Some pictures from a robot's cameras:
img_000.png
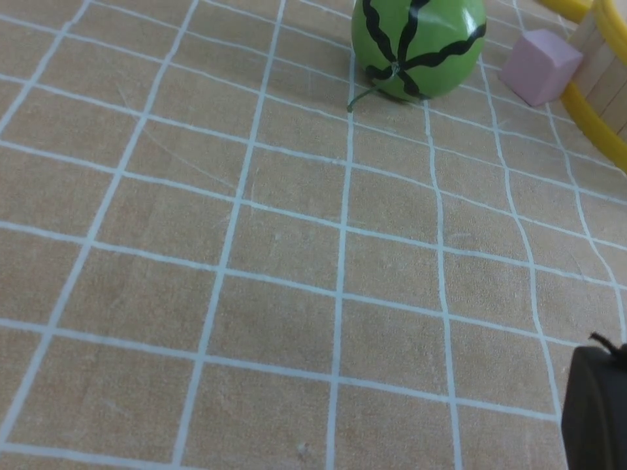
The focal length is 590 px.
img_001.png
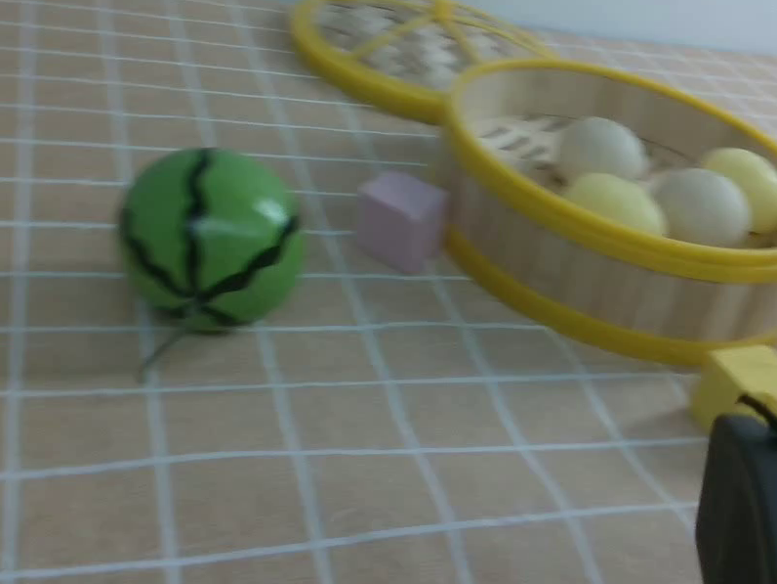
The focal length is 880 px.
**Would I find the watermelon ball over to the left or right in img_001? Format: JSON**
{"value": "left"}

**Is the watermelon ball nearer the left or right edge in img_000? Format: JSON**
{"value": "right"}

